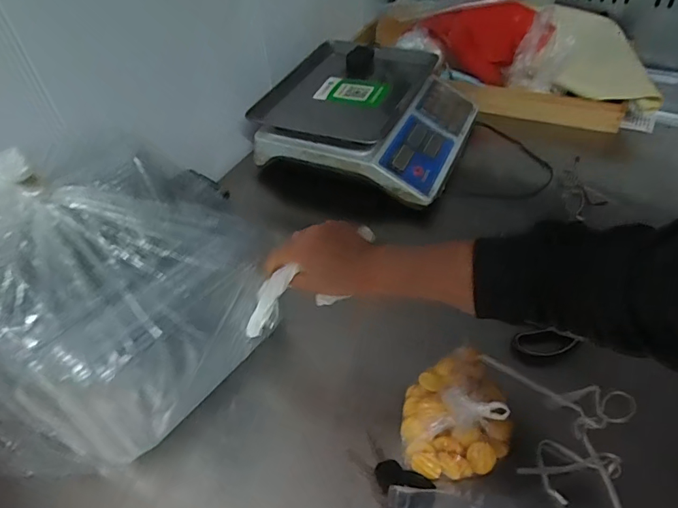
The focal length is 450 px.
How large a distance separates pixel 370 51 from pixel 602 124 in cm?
44.6

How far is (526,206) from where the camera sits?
73.3 centimetres

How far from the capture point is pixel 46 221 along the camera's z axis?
370 mm

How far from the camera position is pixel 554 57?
0.849m

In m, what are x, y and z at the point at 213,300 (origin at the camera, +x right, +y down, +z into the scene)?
(-0.118, 0.044, 0.427)

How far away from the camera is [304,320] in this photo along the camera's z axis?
22.68 inches

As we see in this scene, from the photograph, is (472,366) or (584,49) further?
(584,49)

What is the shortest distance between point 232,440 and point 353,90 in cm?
59.1

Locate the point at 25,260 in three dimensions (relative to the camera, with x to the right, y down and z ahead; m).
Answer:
(-0.251, 0.005, 0.364)

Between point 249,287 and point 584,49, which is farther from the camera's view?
point 584,49

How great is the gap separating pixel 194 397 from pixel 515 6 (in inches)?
37.38

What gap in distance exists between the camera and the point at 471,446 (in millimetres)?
438

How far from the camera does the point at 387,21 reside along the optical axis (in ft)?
3.464

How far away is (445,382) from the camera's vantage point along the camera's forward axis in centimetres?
49.5

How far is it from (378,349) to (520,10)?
79.7cm

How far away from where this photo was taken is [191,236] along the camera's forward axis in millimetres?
426

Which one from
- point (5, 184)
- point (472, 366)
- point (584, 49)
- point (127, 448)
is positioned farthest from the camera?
point (584, 49)

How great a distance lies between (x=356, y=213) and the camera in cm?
80.2

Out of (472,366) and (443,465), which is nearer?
(443,465)

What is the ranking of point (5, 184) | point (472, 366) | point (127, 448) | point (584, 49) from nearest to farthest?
point (5, 184) → point (127, 448) → point (472, 366) → point (584, 49)

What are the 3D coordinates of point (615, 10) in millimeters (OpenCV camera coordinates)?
(610, -538, 1002)

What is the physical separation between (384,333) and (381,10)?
2.586 feet

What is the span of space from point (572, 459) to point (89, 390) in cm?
44.8
